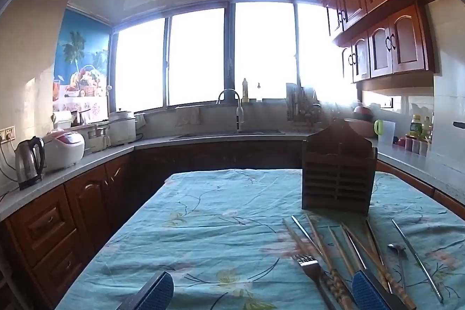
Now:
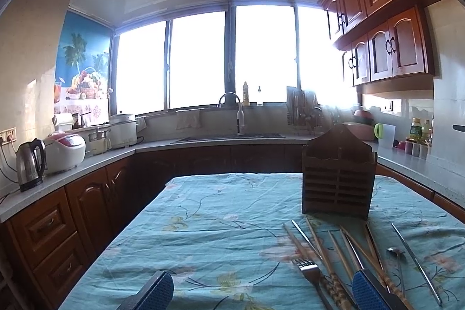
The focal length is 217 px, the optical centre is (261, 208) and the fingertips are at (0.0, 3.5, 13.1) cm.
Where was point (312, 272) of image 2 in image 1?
[313, 268]
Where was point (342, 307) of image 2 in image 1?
[342, 303]
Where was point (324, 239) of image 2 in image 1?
[324, 235]
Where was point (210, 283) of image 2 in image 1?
[210, 279]
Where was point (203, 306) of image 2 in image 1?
[202, 302]
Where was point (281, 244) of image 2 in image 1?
[281, 239]
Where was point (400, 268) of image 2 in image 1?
[401, 265]
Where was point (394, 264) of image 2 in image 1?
[394, 260]
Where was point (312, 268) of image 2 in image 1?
[312, 264]
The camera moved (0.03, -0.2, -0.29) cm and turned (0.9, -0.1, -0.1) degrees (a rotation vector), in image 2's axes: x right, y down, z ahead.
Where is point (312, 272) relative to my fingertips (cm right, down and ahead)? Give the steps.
Same point in image 1: (313, 268)
Lens distortion: small
Without the rotation = (313, 268) rotated by (-0.9, 0.1, 0.1) degrees = (314, 272)
Parallax in x = 314 - 312 = 2 px, too small to triangulate
Estimated depth: about 24.8 cm
Right of the camera: about 6.2 cm
Down from the camera: about 7.7 cm
Offset = (right, down, depth) - fingertips = (6.2, 7.7, 24.8) - (0.0, 3.5, 13.1) = (6.2, 4.2, 11.7) cm
Would closing now pinch that exact spot? no
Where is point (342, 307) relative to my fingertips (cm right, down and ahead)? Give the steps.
Same point in image 1: (342, 303)
Lens distortion: too large to triangulate
Estimated depth: about 20.2 cm
Right of the camera: about 8.6 cm
Down from the camera: about 10.4 cm
Offset = (right, down, depth) - fingertips = (8.6, 10.4, 20.2) - (0.0, 3.5, 13.1) = (8.6, 6.9, 7.1) cm
Would closing now pinch that exact spot? no
